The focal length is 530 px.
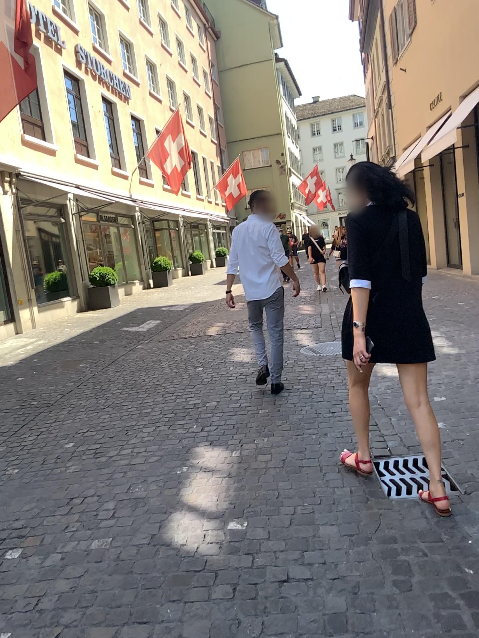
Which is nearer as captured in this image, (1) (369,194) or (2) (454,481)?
(1) (369,194)

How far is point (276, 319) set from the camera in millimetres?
4551

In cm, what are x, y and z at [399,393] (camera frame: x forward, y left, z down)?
(412, -123, 59)

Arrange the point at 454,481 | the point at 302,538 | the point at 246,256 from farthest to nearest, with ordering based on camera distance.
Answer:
1. the point at 246,256
2. the point at 454,481
3. the point at 302,538

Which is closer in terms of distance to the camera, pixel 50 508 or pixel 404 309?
pixel 404 309

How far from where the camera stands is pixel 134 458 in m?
3.56

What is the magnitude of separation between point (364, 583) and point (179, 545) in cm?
84

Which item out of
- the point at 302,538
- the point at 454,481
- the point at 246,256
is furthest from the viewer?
the point at 246,256

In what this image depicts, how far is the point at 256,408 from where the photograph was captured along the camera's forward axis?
430 cm

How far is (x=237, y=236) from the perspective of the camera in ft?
15.0

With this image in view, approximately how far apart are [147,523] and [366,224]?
1808mm

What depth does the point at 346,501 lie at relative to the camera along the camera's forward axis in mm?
2715

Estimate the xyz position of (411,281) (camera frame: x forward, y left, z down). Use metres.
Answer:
(2.57, -0.83, -0.17)

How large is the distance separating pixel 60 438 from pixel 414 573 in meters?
3.04

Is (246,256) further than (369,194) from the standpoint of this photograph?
Yes

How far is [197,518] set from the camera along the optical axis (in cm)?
265

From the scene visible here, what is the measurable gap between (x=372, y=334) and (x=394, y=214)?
574 mm

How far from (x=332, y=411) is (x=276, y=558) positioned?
78.1 inches

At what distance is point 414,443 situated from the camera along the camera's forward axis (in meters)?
3.40

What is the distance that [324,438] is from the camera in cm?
359

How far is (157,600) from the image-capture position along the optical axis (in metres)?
2.05

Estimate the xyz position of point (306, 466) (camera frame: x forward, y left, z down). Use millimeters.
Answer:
(3168, -395, 887)

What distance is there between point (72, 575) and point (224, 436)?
64.5 inches
